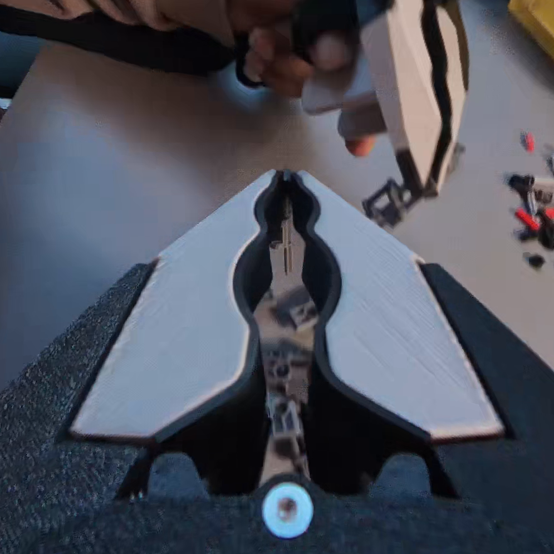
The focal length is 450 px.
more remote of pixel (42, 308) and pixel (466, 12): pixel (466, 12)
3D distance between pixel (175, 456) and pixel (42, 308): 15.8 centimetres
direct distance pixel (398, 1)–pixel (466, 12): 33.5 centimetres
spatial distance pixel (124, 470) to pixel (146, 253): 16.4 centimetres
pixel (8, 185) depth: 22.5 centimetres
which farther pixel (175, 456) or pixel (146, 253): pixel (146, 253)
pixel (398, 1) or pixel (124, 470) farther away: pixel (398, 1)
